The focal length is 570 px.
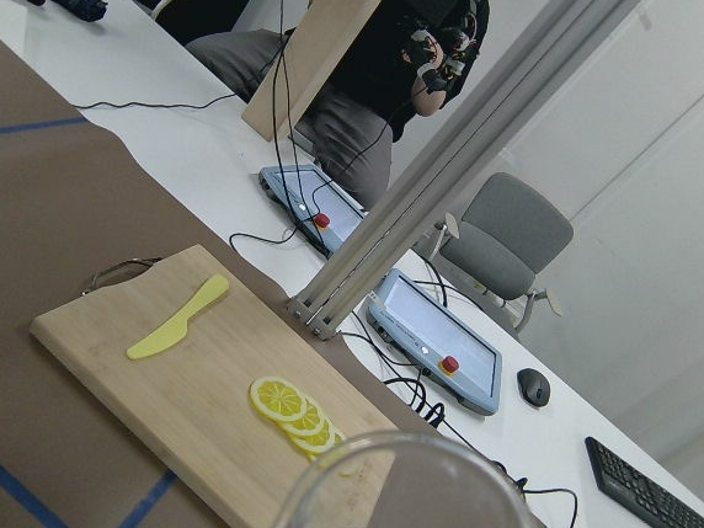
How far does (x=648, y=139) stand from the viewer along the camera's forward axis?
226.7 centimetres

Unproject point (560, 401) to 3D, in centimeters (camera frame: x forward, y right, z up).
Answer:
(130.0, 47.5, -31.4)

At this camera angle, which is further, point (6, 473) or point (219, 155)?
point (219, 155)

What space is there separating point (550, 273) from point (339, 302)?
209.5 centimetres

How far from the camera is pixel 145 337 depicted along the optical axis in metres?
0.521

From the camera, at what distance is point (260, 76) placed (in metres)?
1.531

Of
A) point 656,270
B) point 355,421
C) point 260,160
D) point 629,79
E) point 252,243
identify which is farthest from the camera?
point 656,270

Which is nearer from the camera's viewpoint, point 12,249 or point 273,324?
point 12,249

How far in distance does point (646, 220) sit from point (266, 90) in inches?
70.59

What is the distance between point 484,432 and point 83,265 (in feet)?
2.393

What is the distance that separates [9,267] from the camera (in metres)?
0.509

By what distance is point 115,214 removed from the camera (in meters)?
0.648

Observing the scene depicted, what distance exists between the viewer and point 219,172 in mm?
1092

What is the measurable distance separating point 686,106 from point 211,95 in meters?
1.837

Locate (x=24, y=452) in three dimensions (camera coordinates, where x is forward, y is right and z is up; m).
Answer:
(0.404, -0.235, -0.135)

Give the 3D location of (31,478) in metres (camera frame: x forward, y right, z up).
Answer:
(0.394, -0.224, -0.150)

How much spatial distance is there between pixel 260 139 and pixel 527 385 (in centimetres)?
80.8

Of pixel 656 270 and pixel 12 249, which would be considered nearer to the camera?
pixel 12 249

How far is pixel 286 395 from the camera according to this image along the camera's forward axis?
572 mm

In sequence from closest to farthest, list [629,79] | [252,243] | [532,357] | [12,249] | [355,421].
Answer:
1. [12,249]
2. [355,421]
3. [252,243]
4. [532,357]
5. [629,79]

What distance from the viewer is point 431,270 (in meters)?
1.384

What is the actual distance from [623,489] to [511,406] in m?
0.281

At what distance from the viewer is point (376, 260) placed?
651mm
